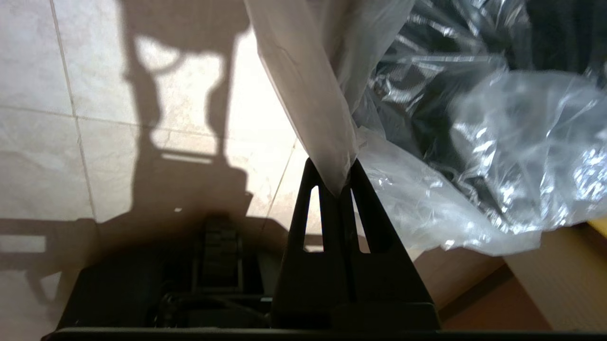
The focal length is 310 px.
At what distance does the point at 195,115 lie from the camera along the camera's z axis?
0.439 m

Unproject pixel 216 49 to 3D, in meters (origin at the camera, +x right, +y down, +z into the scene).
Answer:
(-0.105, -0.153, 0.382)

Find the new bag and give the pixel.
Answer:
[498,156]

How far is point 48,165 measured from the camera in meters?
0.453

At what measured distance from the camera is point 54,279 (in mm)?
648

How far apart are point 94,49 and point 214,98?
145 millimetres

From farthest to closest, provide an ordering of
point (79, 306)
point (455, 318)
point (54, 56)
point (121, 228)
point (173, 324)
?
point (455, 318)
point (121, 228)
point (79, 306)
point (173, 324)
point (54, 56)

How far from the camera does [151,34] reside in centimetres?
35.7

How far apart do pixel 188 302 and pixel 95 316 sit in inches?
5.98

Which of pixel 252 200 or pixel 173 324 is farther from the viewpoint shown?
pixel 252 200

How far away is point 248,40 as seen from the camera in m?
0.382

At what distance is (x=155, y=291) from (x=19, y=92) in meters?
0.330

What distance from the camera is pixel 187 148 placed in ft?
1.561

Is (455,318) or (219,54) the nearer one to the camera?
(219,54)

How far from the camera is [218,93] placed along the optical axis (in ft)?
1.387

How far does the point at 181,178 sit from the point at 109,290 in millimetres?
215

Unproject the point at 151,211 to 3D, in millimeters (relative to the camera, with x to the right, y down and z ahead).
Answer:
(-272, 71, 558)

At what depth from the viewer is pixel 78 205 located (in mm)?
518
